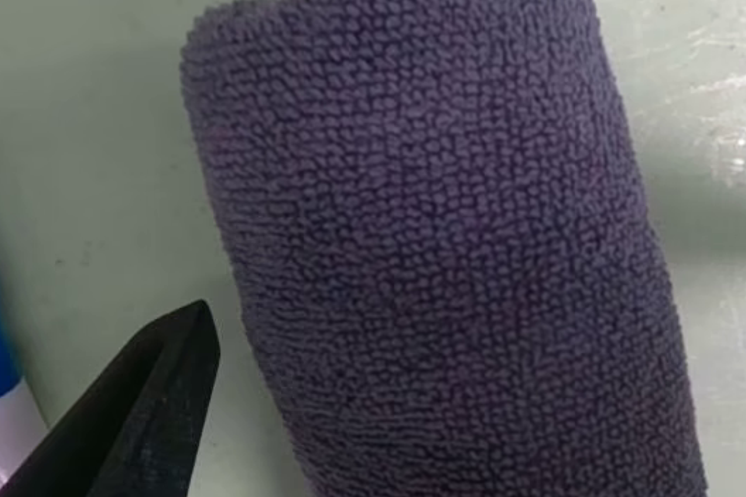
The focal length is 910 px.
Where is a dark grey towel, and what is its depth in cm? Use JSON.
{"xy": [406, 108], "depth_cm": 8.9}
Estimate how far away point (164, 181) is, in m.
0.131
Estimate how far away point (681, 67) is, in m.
0.133
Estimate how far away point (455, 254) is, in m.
0.094
